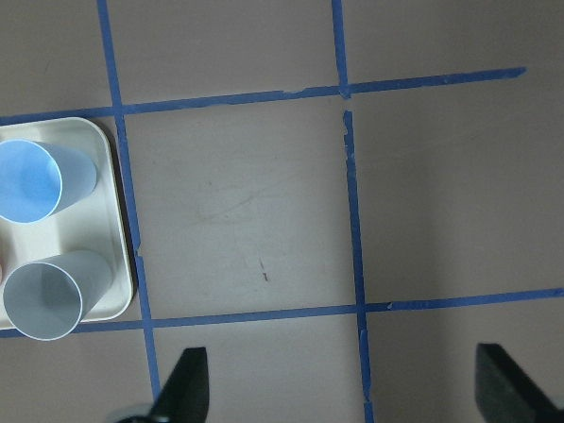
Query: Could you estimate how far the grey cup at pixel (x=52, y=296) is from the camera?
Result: approx. 469 millimetres
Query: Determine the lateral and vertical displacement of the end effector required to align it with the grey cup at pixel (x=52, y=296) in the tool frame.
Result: 284 millimetres left; 81 millimetres down
